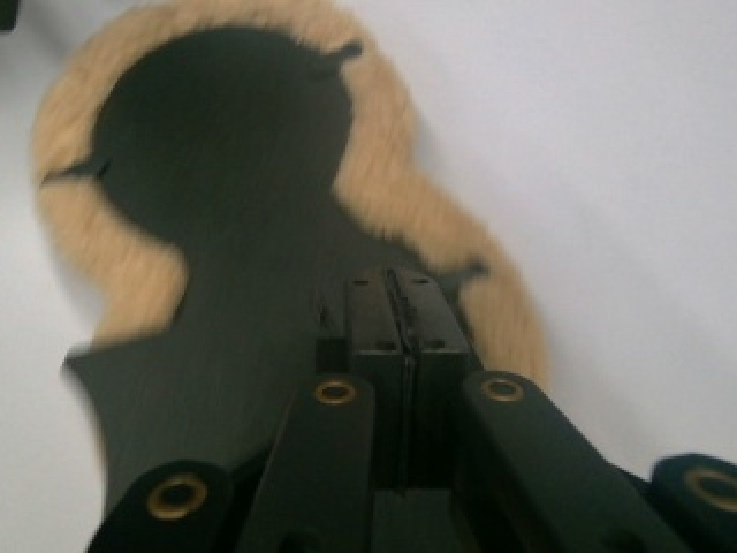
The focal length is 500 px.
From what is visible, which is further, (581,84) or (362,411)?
(581,84)

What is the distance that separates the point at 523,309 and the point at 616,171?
3.71 inches

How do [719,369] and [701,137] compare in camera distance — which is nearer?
[719,369]

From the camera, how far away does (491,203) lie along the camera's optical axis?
0.619 feet

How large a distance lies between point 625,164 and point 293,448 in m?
0.183

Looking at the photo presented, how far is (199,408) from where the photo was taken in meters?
0.120

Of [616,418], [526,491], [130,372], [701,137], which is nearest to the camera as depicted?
[526,491]

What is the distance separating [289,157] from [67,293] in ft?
0.309

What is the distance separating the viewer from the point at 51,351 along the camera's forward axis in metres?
0.168

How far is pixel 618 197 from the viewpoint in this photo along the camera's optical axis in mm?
191

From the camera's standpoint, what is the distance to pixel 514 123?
0.199m

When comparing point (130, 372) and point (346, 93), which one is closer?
point (130, 372)

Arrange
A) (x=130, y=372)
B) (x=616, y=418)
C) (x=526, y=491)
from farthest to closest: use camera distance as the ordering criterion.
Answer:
1. (x=616, y=418)
2. (x=130, y=372)
3. (x=526, y=491)

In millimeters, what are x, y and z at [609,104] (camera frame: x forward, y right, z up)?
(203, 95, 68)

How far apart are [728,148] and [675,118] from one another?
2.2cm

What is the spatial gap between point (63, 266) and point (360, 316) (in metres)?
0.140

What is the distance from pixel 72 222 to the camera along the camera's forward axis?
0.516ft

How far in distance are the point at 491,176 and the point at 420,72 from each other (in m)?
0.054

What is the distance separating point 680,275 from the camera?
182 millimetres

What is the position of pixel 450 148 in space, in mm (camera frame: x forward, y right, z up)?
(195, 31, 49)

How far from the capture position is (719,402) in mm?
169

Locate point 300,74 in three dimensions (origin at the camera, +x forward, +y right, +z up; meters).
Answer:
(0.174, -0.024, 0.070)

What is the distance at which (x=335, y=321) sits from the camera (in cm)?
13.3
